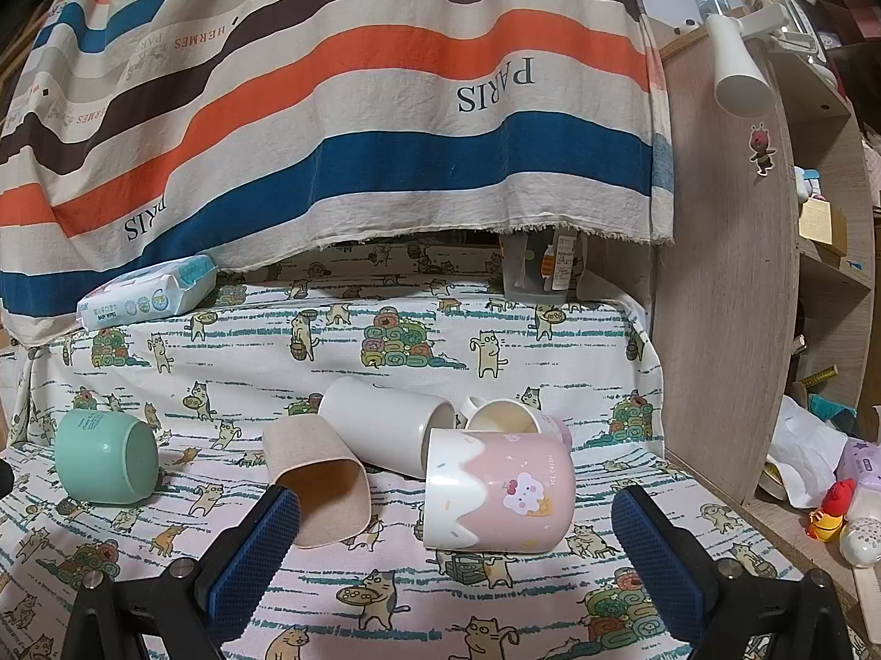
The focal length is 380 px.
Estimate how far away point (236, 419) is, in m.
0.391
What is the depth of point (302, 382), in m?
0.387
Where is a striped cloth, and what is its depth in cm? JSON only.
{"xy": [252, 118], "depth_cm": 31.6}
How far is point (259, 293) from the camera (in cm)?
44.0
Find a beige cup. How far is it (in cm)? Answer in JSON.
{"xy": [306, 458], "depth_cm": 22.8}
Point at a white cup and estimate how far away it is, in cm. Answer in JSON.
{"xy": [384, 425], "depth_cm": 31.7}
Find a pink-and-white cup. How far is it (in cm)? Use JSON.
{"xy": [499, 491], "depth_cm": 20.9}
